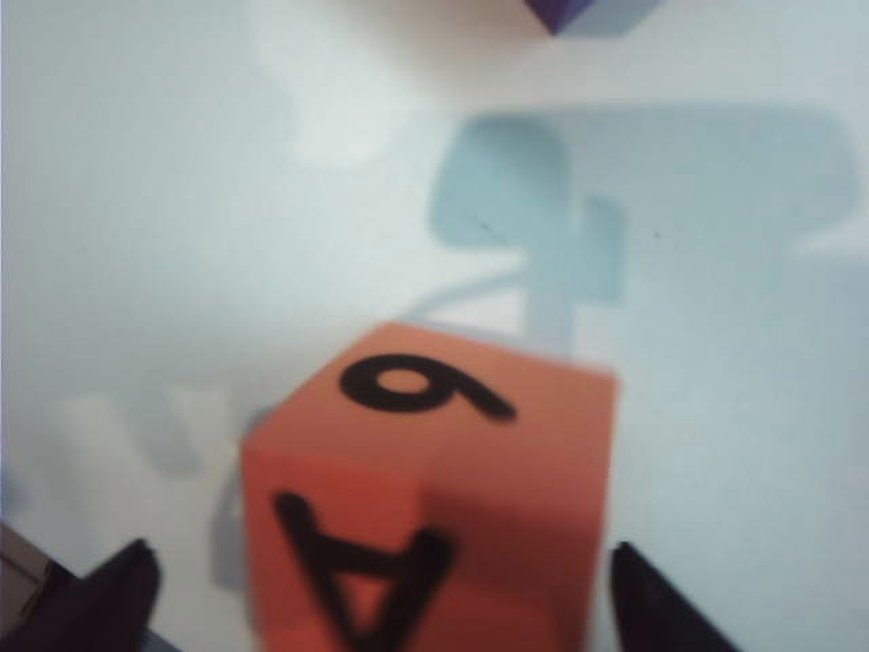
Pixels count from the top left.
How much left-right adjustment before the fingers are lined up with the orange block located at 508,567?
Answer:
Roughly 18 mm to the right.
